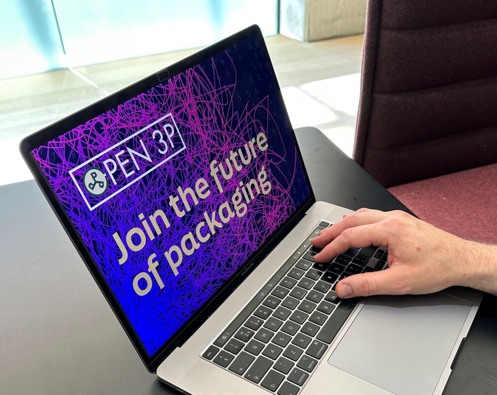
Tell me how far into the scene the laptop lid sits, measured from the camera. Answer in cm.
Around 81.5 centimeters

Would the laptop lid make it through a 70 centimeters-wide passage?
Yep

